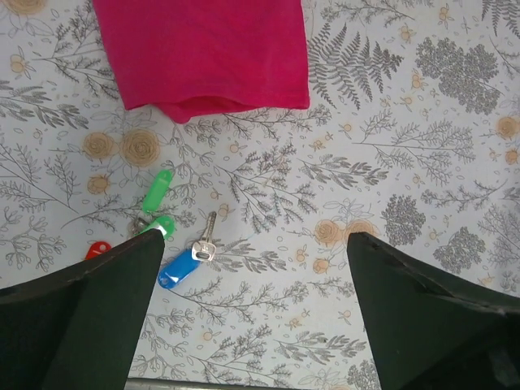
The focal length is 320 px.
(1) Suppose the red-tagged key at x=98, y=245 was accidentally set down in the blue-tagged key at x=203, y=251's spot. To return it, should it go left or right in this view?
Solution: left
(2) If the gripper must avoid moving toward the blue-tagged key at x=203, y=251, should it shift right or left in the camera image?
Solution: right
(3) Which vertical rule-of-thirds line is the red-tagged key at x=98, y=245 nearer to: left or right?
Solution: left
